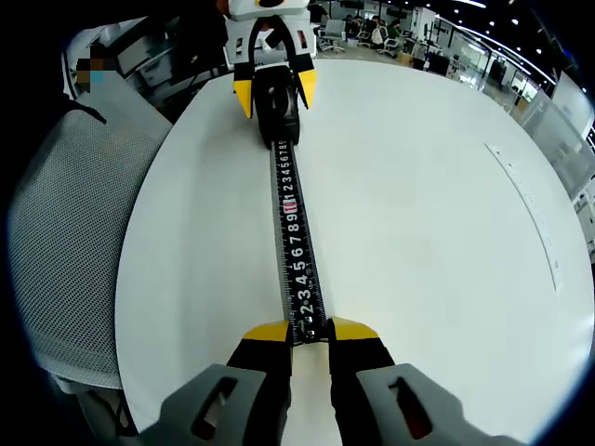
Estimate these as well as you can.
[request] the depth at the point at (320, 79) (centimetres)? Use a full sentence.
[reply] Measured from the camera, the point at (320, 79) is 32.7 centimetres away.
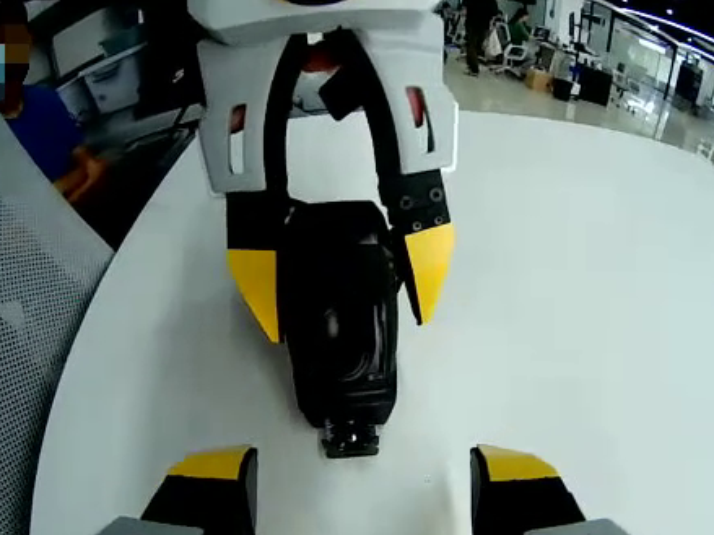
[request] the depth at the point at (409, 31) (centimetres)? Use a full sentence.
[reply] Measured from the camera, the point at (409, 31) is 10.2 centimetres away.
